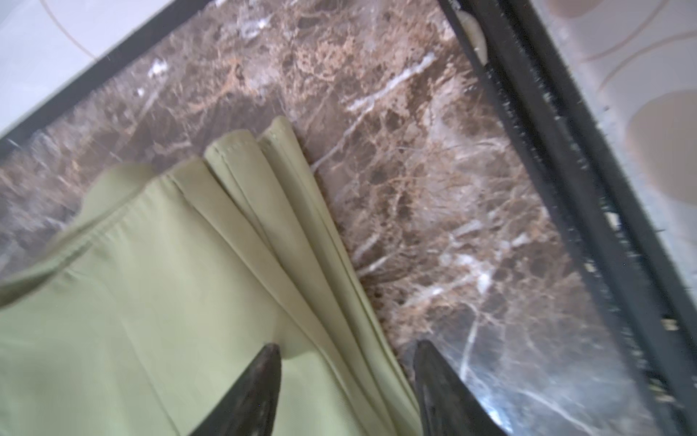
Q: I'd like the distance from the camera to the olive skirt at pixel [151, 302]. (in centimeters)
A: 10.5 centimeters
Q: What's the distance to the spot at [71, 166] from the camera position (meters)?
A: 0.151 meters
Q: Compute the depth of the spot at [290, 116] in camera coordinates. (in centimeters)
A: 12.6 centimeters
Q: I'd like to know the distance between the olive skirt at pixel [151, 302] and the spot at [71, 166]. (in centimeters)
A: 11.8 centimeters
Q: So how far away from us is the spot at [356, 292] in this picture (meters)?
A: 0.120 meters
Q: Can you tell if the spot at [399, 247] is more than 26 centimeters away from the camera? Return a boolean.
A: false
